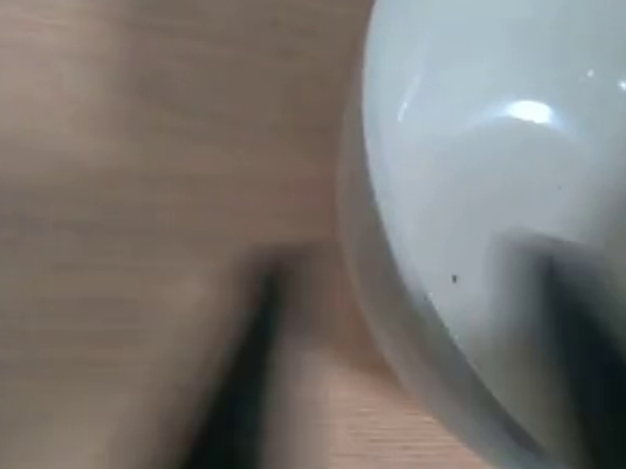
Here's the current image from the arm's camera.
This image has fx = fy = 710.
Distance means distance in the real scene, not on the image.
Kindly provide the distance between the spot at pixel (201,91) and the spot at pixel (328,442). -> approx. 9 centimetres
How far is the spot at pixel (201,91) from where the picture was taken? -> approx. 18 centimetres
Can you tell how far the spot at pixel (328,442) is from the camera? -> approx. 16 centimetres
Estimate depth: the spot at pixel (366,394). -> approx. 16 centimetres
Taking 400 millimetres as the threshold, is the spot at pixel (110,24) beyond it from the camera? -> no
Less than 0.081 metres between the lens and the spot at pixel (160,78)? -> no
